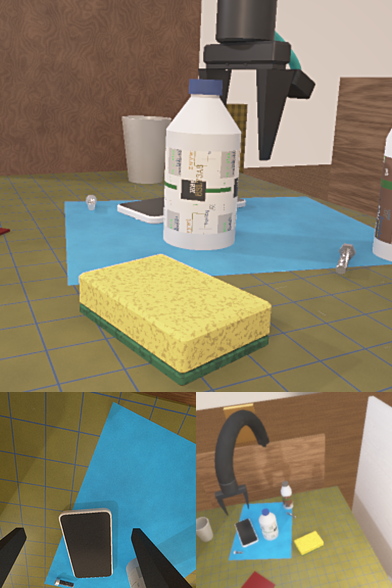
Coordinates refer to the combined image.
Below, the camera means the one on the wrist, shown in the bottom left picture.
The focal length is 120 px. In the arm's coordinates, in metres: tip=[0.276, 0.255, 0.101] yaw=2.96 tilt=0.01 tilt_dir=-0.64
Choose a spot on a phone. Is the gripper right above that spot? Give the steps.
Phone: pixel (88, 541)
Where the gripper would land: (83, 500)
Error right in the image ~ 0.007 m
Error up in the image ~ -0.066 m
Image right, in the arm's axes = (cos(yaw), sin(yaw)) = (cos(2.96), sin(2.96)) = (-0.984, 0.181)
Image up, in the arm's axes = (-sin(yaw), cos(yaw)) = (-0.181, -0.984)
Move = error right * image right + error up * image up = 0.007 * (-0.984, 0.181) + (-0.066) * (-0.181, -0.984) = (0.005, 0.066) m
New position = tip + move = (0.276, 0.255) + (0.005, 0.066) = (0.281, 0.321) m
Distance to move = sqrt(0.005**2 + 0.066**2) = 0.066 m
Lined up (within 0.02 m)? 0.066 >= 0.02, so no
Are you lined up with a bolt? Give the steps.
Bolt: pixel (63, 582)
Where the gripper would land: (83, 500)
Error right in the image ~ -0.041 m
Error up in the image ~ -0.180 m
Image right, in the arm's axes = (cos(yaw), sin(yaw)) = (cos(2.96), sin(2.96)) = (-0.984, 0.181)
Image up, in the arm's axes = (-sin(yaw), cos(yaw)) = (-0.181, -0.984)
Move = error right * image right + error up * image up = -0.041 * (-0.984, 0.181) + (-0.180) * (-0.181, -0.984) = (0.073, 0.170) m
New position = tip + move = (0.276, 0.255) + (0.073, 0.170) = (0.349, 0.425) m
Distance to move = sqrt(0.073**2 + 0.170**2) = 0.185 m
Lined up (within 0.02 m)? 0.185 >= 0.02, so no
